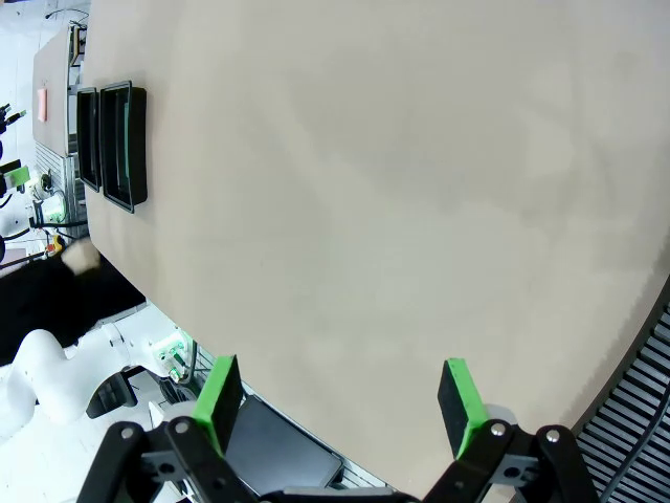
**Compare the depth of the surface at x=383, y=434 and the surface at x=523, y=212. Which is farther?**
the surface at x=383, y=434

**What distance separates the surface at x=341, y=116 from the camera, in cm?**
26.7 cm

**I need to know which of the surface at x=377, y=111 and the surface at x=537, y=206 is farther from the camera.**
the surface at x=377, y=111

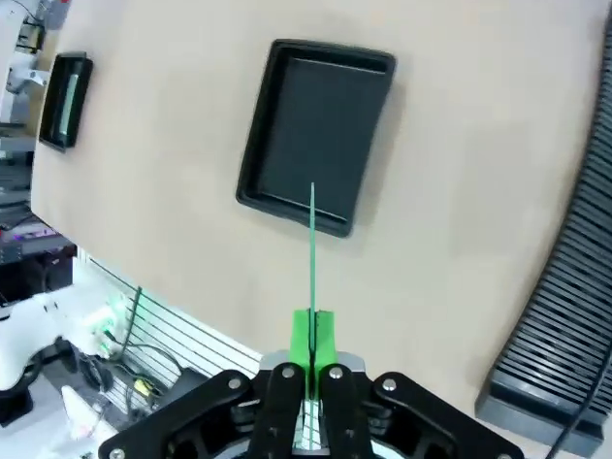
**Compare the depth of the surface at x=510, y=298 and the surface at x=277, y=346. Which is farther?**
the surface at x=277, y=346

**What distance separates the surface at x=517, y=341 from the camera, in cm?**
30.1 cm

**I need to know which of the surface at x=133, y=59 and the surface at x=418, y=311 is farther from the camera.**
the surface at x=133, y=59

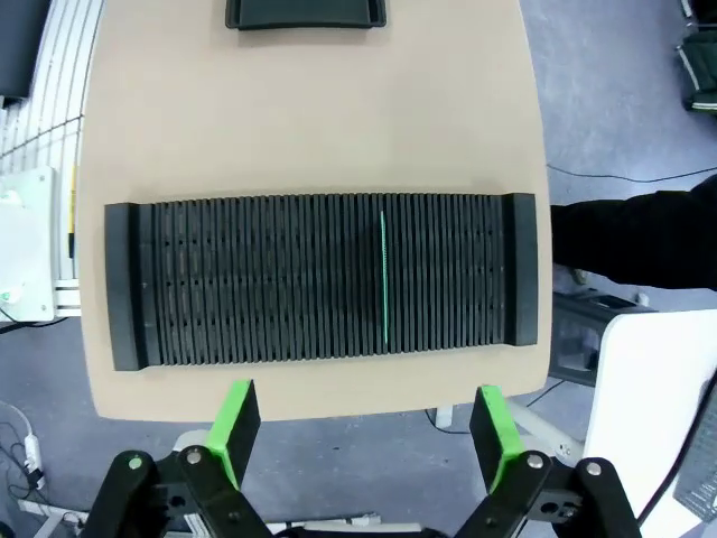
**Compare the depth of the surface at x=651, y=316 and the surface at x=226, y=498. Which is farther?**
the surface at x=651, y=316

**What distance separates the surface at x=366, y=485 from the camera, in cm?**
141.1 cm

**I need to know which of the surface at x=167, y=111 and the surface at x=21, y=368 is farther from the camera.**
the surface at x=21, y=368

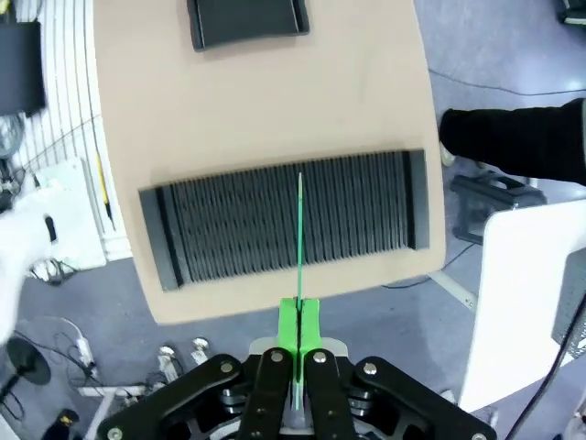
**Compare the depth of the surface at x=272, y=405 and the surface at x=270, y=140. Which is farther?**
the surface at x=270, y=140

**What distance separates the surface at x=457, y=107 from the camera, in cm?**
147.5 cm

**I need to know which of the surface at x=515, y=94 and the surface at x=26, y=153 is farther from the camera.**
the surface at x=515, y=94

